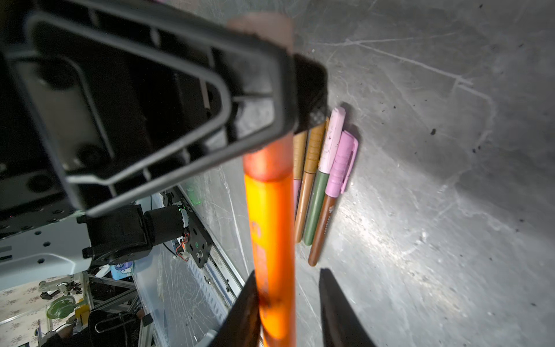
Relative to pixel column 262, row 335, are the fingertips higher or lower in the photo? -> higher
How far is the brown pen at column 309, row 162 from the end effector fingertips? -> 11.8 centimeters
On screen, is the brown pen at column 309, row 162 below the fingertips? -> no
